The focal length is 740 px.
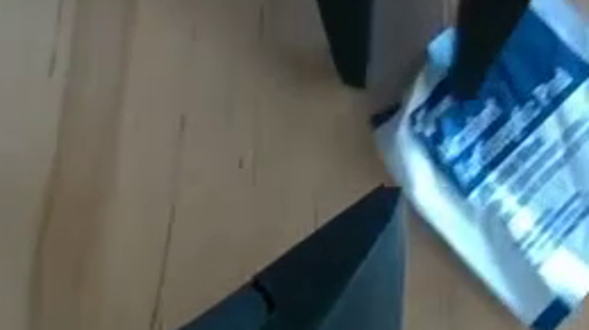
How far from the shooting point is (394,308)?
9.6cm

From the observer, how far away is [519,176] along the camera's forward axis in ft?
0.428

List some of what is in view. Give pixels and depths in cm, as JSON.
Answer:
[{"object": "packet", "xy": [560, 165], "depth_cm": 13.0}]

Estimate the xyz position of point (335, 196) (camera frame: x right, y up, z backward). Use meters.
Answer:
(0.008, -0.005, -0.132)

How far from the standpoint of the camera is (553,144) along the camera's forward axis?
0.131 metres

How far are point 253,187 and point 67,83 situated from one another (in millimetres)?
37

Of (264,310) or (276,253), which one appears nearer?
(264,310)

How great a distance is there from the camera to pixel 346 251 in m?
0.085

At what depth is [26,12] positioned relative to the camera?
0.141 meters

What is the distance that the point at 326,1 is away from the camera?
120mm

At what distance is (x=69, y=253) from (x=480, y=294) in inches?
2.69

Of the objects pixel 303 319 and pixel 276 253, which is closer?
pixel 303 319

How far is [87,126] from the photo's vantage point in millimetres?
137

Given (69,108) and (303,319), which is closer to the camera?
(303,319)

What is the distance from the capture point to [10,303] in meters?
0.132

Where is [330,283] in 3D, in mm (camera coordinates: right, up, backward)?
(4, -12, -77)
